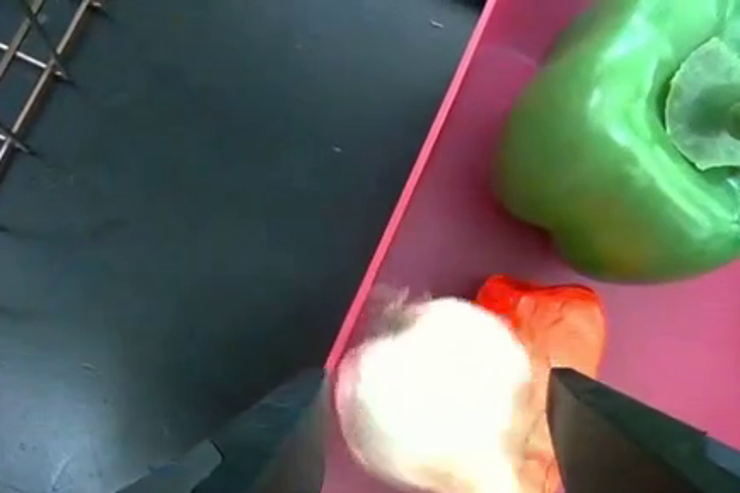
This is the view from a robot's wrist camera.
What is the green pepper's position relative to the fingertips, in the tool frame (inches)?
right 2.1 in, up 2.1 in, forward 1.5 in
